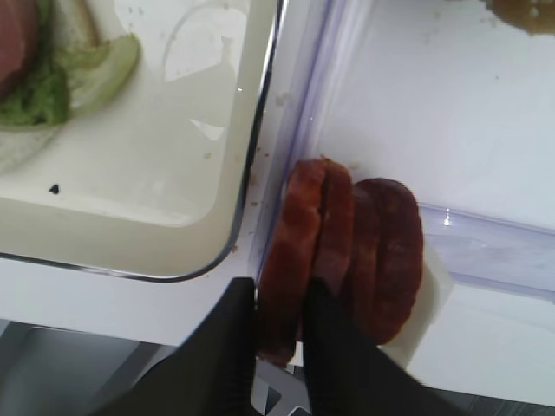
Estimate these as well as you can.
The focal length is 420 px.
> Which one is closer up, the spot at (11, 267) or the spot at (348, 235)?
Between the spot at (11, 267) and the spot at (348, 235), the one more in the foreground is the spot at (348, 235).
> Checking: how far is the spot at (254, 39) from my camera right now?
The camera sees the spot at (254, 39) at a depth of 149 mm.
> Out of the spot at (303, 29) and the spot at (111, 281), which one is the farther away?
Comparing the spot at (303, 29) with the spot at (111, 281), the object at greater depth is the spot at (111, 281).
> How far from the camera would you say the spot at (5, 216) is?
From the lens, the spot at (5, 216) is about 170 mm away.
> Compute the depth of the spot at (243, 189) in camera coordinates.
Seen from the camera, the spot at (243, 189) lies at a depth of 148 mm.
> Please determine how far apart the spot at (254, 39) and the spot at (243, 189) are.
The distance from the spot at (254, 39) to the spot at (243, 189) is 53 mm.
